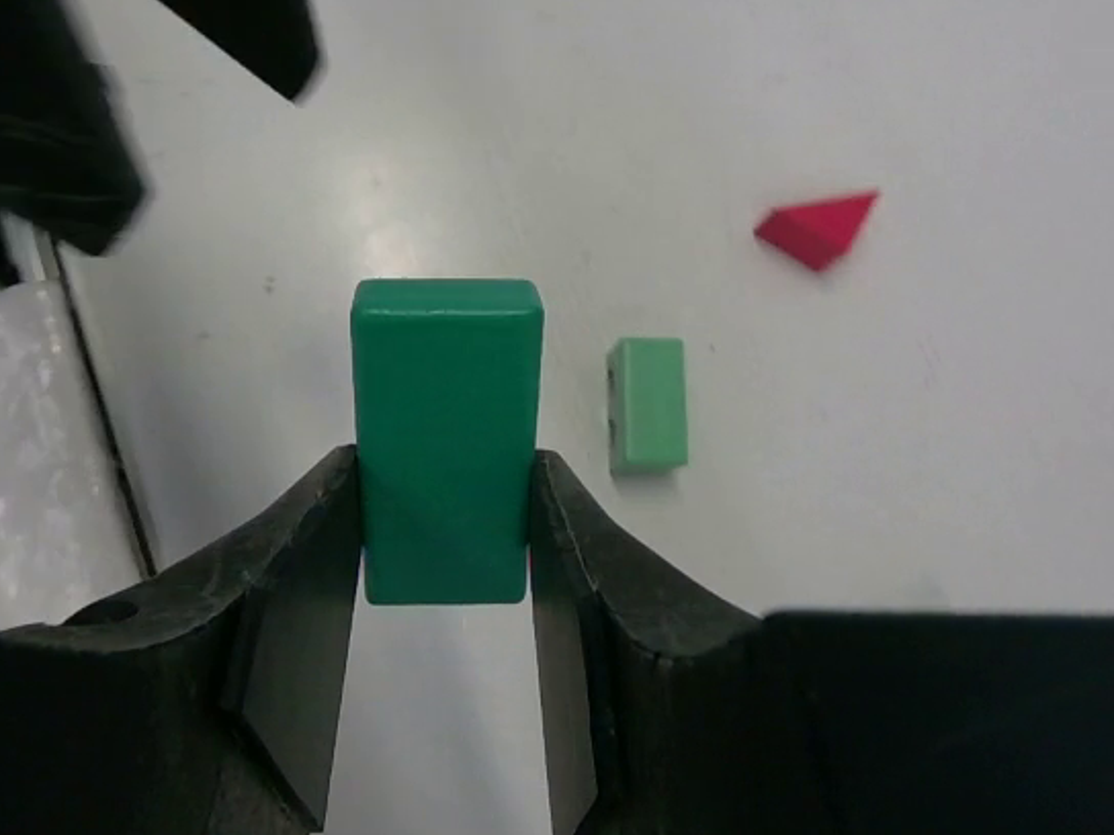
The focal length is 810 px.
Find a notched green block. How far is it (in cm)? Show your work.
Position in the image: (648, 369)
Endpoints: (648, 338), (648, 471)
Span in pixels = 471 − 338 = 133 px
Actual span ≈ 6.1 cm
Depth = focal length × actual span / span in pixels = 810 × 6.1 / 133 = 37.2 cm
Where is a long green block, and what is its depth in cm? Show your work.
Position in the image: (447, 350)
Endpoints: (359, 442), (533, 442)
Span in pixels = 533 − 359 = 174 px
Actual span ≈ 2.9 cm
Depth = focal length × actual span / span in pixels = 810 × 2.9 / 174 = 13.5 cm
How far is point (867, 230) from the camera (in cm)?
42.4
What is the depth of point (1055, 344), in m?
0.416
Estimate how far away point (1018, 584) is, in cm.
38.6
